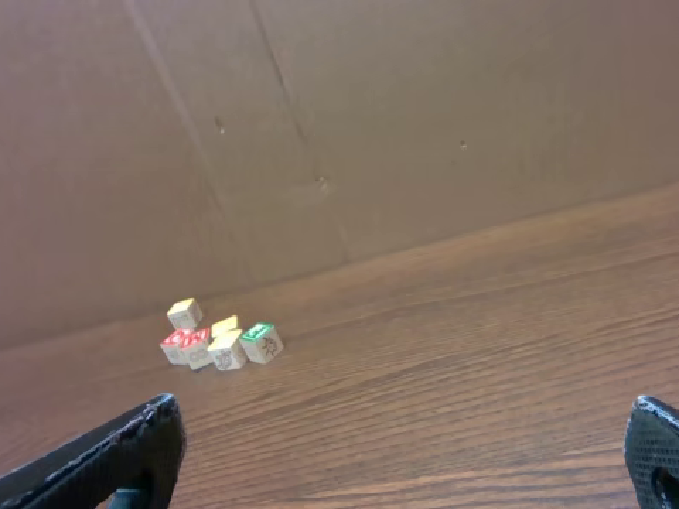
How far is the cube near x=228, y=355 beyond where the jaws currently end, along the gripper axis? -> Along where the gripper points, the separation between its tips and the cube near x=228, y=355 is 325 millimeters.
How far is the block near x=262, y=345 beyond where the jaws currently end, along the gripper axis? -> Along where the gripper points, the separation between its tips and the block near x=262, y=345 is 325 millimeters.
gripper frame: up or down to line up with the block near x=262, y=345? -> To aim directly at the block near x=262, y=345, the end effector must shift, in its own frame, down.
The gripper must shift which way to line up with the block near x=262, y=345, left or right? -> For alignment with the block near x=262, y=345, the direction of travel is left.
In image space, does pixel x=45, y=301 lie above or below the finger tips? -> Pixel x=45, y=301 appears above the finger tips in the 2D image.
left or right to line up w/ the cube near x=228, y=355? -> Compared with the jaws, the cube near x=228, y=355 is off to the left.
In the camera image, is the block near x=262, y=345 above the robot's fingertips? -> Yes.
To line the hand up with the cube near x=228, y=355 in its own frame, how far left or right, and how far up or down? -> The in-plane displacement from the gripper axis to the cube near x=228, y=355 amounts to 187 millimeters to the left and 231 millimeters down.
